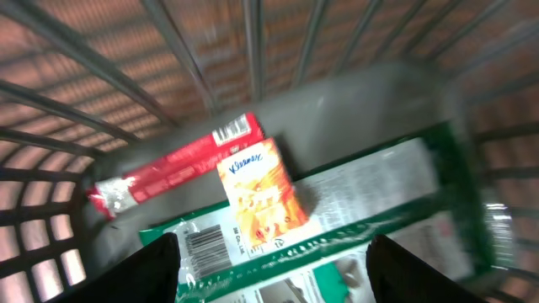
How far should you strafe to line up with the small orange carton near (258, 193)? Tell me briefly. Probably 0.4 inches left.
How far should you strafe to line up with the red packet? Tell me briefly. Probably 3.4 inches left.
How much approach distance remains between the fingertips and the small orange carton? Tell me briefly. The small orange carton: 3.9 inches.
What distance separates the red packet from the camera? Answer in a sentence. The camera is 9.2 inches from the red packet.
